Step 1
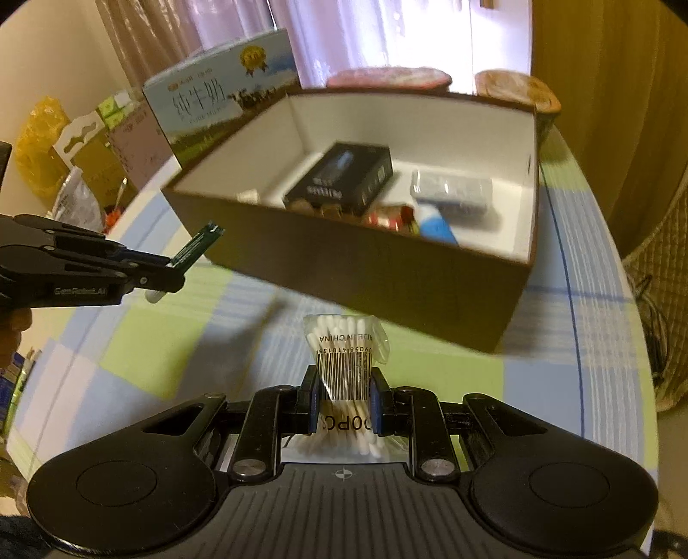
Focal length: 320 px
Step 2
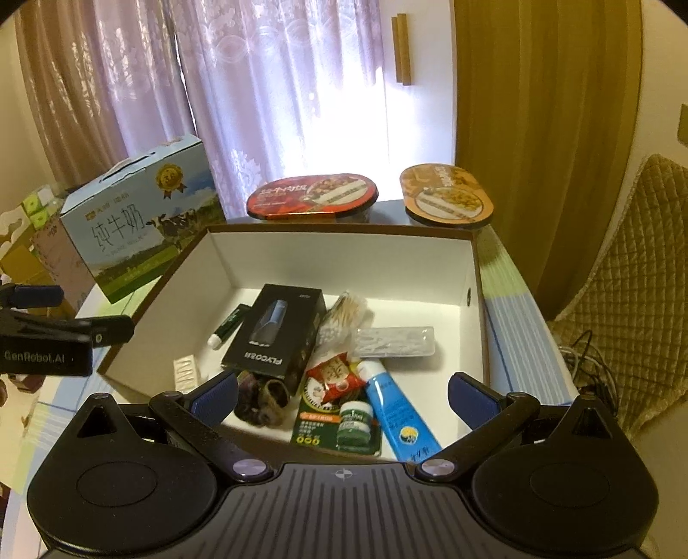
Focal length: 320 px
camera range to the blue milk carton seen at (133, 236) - 45.9 cm.
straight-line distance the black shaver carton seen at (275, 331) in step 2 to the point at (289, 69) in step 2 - 120.1 cm.
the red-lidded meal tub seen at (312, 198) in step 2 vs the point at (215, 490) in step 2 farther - The red-lidded meal tub seen at (312, 198) in step 2.
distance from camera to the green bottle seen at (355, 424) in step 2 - 28.1 cm.
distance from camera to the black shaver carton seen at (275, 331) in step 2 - 35.1 cm.
